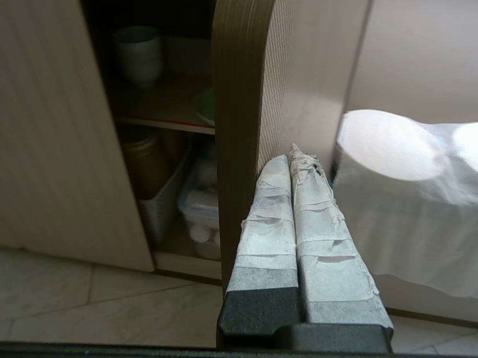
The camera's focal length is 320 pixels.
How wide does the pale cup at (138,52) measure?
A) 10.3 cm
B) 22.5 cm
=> A
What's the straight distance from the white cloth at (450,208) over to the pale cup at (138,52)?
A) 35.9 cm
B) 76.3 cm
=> B
